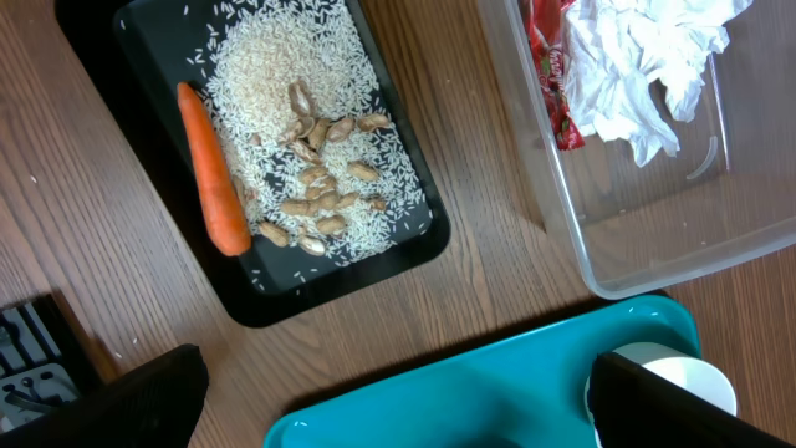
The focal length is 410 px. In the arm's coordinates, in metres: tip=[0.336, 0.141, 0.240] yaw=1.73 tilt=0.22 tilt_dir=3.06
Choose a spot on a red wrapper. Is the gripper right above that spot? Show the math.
Red wrapper: at (570, 141)
Spot straight below the gripper: (383, 195)
Offset right in the image: about 0.130 m
Offset up in the image: about 0.046 m
Image right, in the arm's axes = (cos(yaw), sin(yaw)) = (cos(1.73), sin(1.73)) = (-0.159, 0.987)
Image up, in the arm's axes = (-sin(yaw), cos(yaw)) = (-0.987, -0.159)
Move = offset right * image right + offset up * image up = 0.130 * (-0.159, 0.987) + 0.046 * (-0.987, -0.159) = (-0.066, 0.121) m
New position = tip + move = (0.336, 0.141) + (-0.066, 0.121) = (0.270, 0.262) m
Length of the move = sqrt((-0.066)^2 + 0.121^2) = 0.138 m
Lined up (within 0.02 m)? 0.138 >= 0.02, so no
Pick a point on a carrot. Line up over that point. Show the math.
Carrot: at (225, 218)
Spot straight below the gripper: (383, 195)
Offset right in the image: about -0.121 m
Offset up in the image: about -0.015 m
Image right, in the arm's axes = (cos(yaw), sin(yaw)) = (cos(1.73), sin(1.73)) = (-0.159, 0.987)
Image up, in the arm's axes = (-sin(yaw), cos(yaw)) = (-0.987, -0.159)
Move = offset right * image right + offset up * image up = -0.121 * (-0.159, 0.987) + (-0.015) * (-0.987, -0.159) = (0.034, -0.117) m
New position = tip + move = (0.336, 0.141) + (0.034, -0.117) = (0.370, 0.024) m
Length of the move = sqrt(0.034^2 + (-0.117)^2) = 0.122 m
Lined up to begin with (within 0.02 m)? 0.122 >= 0.02, so no
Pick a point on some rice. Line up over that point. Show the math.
Rice: at (291, 41)
Spot straight below the gripper: (383, 195)
Offset right in the image: about -0.068 m
Offset up in the image: about 0.115 m
Image right, in the arm's axes = (cos(yaw), sin(yaw)) = (cos(1.73), sin(1.73)) = (-0.159, 0.987)
Image up, in the arm's axes = (-sin(yaw), cos(yaw)) = (-0.987, -0.159)
Move = offset right * image right + offset up * image up = -0.068 * (-0.159, 0.987) + 0.115 * (-0.987, -0.159) = (-0.103, -0.085) m
New position = tip + move = (0.336, 0.141) + (-0.103, -0.085) = (0.233, 0.056) m
Length of the move = sqrt((-0.103)^2 + (-0.085)^2) = 0.134 m
Lined up to begin with (within 0.02 m)? 0.134 >= 0.02, so no
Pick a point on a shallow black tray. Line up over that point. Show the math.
Shallow black tray: at (137, 87)
Spot straight below the gripper: (383, 195)
Offset right in the image: about -0.184 m
Offset up in the image: about 0.082 m
Image right, in the arm's axes = (cos(yaw), sin(yaw)) = (cos(1.73), sin(1.73)) = (-0.159, 0.987)
Image up, in the arm's axes = (-sin(yaw), cos(yaw)) = (-0.987, -0.159)
Move = offset right * image right + offset up * image up = -0.184 * (-0.159, 0.987) + 0.082 * (-0.987, -0.159) = (-0.052, -0.195) m
New position = tip + move = (0.336, 0.141) + (-0.052, -0.195) = (0.284, -0.054) m
Length of the move = sqrt((-0.052)^2 + (-0.195)^2) = 0.202 m
Lined up to begin with (within 0.02 m)? 0.202 >= 0.02, so no
